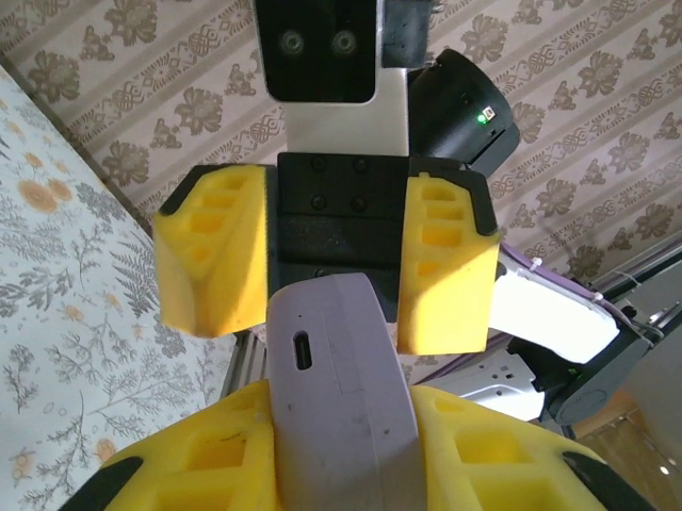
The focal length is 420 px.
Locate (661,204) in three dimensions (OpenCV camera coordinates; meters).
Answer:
(0.555, -0.090, 0.719)

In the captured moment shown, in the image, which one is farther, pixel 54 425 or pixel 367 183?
pixel 54 425

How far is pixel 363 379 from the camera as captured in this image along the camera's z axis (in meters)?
0.073

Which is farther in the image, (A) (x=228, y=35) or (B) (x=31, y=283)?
(A) (x=228, y=35)

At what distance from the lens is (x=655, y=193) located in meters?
0.711

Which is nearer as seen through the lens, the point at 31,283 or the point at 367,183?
the point at 367,183

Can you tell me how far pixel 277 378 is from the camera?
0.248 ft

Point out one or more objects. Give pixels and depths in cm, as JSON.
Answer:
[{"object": "lilac case", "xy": [336, 383], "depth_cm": 7.3}]

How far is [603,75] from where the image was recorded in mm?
639

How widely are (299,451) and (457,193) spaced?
91 mm

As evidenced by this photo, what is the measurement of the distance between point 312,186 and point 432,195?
49mm

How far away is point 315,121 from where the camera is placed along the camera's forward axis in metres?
0.156

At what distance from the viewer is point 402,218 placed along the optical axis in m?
0.162

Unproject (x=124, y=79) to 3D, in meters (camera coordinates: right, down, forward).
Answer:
(-0.308, -0.247, 0.573)

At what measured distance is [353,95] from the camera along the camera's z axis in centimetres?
15.0

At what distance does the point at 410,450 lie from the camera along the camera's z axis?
0.066 metres

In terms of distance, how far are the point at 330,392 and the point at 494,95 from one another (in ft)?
0.629

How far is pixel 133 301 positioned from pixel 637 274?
74.5 centimetres
